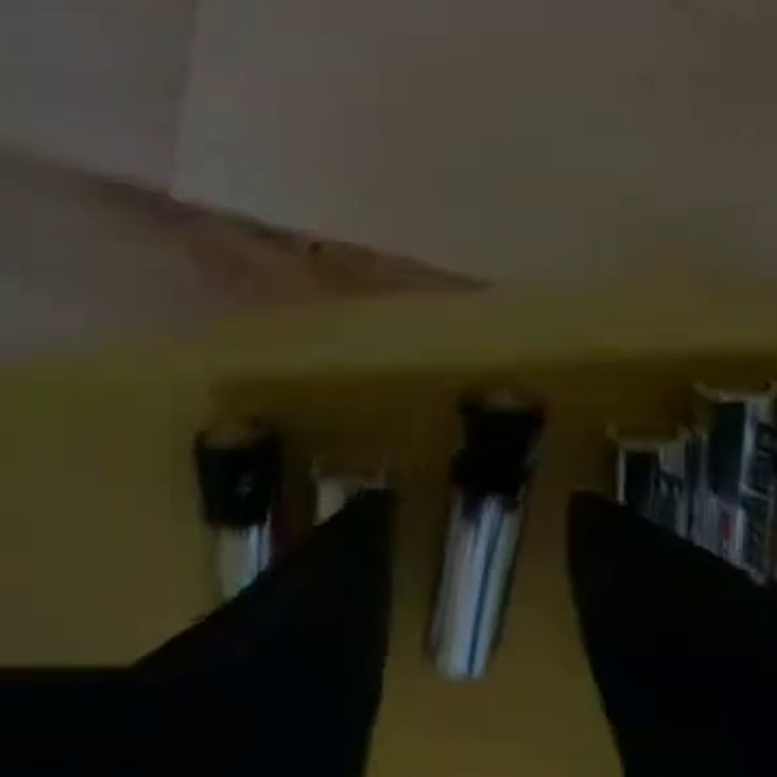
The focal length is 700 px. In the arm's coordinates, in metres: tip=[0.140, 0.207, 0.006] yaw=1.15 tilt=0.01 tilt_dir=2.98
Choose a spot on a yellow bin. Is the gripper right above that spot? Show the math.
Yellow bin: pixel (46, 519)
Spot straight below the gripper: (484, 503)
Error right in the picture ≈ -0.081 m
Error up in the picture ≈ -0.012 m
Picture right, in the arm's axes = (cos(yaw), sin(yaw)) = (cos(1.15), sin(1.15)) = (0.408, 0.913)
Picture up, in the arm's axes = (-sin(yaw), cos(yaw)) = (-0.913, 0.408)
Move = error right × picture right + error up × picture up = -0.081 × (0.408, 0.913) + (-0.012) × (-0.913, 0.408) = (-0.022, -0.079) m
Target = tip + move = (0.140, 0.207) + (-0.022, -0.079) = (0.118, 0.128) m
Distance to move = √((-0.022)² + (-0.079)²) = 0.082 m
Lined up (within 0.02 m)? 0.082 ≥ 0.02, so no
